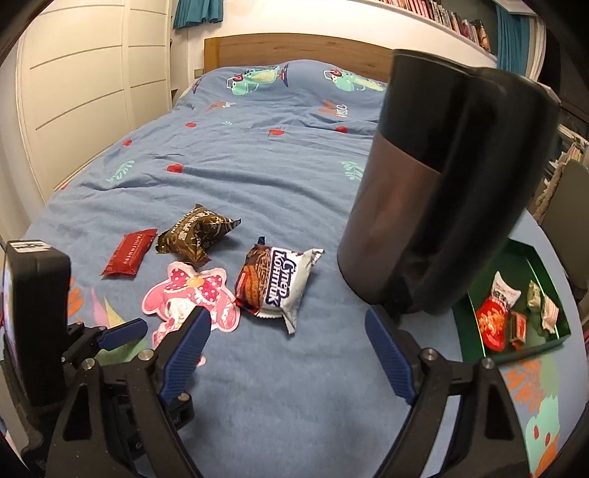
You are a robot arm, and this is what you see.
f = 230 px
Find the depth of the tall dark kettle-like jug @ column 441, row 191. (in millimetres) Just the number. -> 119
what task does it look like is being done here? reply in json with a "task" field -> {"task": "picking up wrapped snacks from the bed and sorting them into the green tray"}
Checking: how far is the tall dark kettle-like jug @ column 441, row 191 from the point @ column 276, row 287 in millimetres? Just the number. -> 149
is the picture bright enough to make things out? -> yes, it's well lit and the things on the bed are easy to see.
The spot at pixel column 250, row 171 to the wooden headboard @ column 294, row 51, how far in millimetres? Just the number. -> 1448
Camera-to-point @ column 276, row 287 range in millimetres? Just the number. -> 192
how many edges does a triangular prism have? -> nine edges
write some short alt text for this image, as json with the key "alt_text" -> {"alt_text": "a gripper over a bed with a blue patterned cover, with several wrapped snacks and a green tray on it"}
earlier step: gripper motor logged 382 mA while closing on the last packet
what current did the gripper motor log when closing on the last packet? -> it logged 382 mA.
